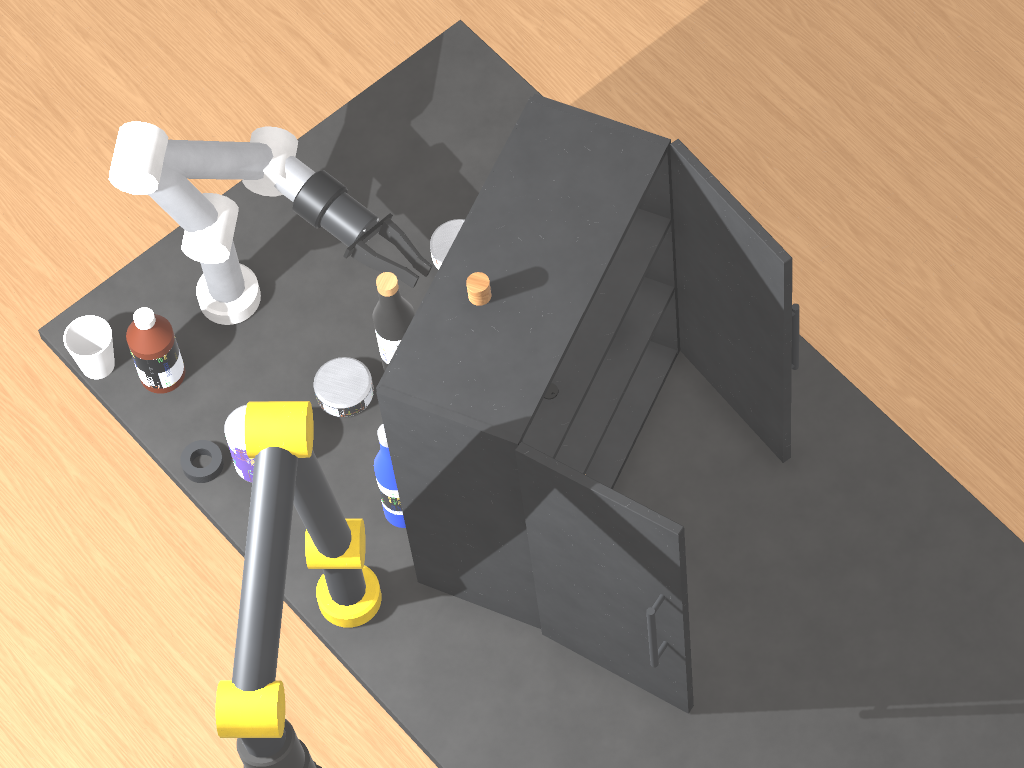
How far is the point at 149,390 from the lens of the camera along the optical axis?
4773 mm

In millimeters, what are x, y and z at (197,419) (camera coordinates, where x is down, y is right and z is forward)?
(52, -458, 4745)

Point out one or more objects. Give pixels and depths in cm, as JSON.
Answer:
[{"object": "cylinder", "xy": [478, 288], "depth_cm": 413.9}]

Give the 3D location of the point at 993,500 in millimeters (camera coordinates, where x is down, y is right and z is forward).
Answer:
(195, 805, 5441)

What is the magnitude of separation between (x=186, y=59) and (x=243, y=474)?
5.022 ft

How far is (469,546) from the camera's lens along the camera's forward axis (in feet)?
14.444

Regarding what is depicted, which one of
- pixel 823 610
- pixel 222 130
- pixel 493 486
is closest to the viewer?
pixel 493 486

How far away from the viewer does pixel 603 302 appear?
436.3cm

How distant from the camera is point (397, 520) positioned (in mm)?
4617

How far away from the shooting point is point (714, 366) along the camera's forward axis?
464.9 centimetres

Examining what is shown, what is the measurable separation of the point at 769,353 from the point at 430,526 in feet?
1.692

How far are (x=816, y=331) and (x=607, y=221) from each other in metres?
1.470

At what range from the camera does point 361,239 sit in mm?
4705

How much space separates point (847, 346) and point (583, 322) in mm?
1344

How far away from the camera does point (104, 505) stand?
5.555m

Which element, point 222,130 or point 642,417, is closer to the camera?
point 642,417

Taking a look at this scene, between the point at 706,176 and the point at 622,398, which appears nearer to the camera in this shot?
the point at 706,176

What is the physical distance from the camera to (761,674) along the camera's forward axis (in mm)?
4484
